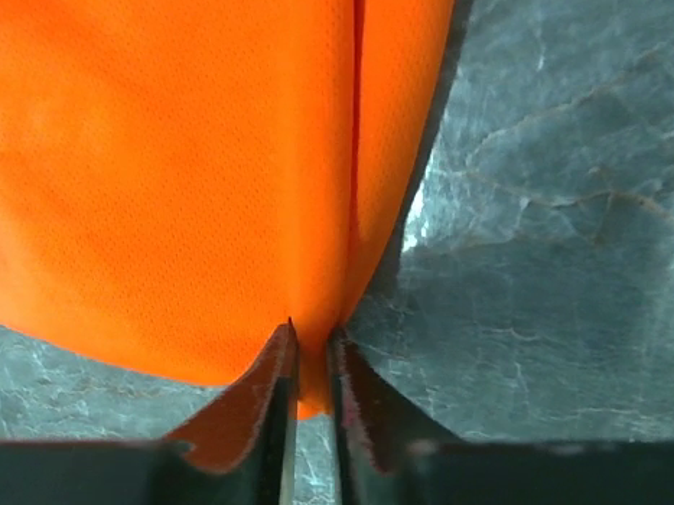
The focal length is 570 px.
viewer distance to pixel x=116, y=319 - 17.8 cm
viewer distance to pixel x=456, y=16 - 11.9 cm
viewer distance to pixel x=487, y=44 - 11.8 cm
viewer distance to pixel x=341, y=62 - 12.5 cm
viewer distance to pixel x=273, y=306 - 15.5 cm
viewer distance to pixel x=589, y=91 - 11.2 cm
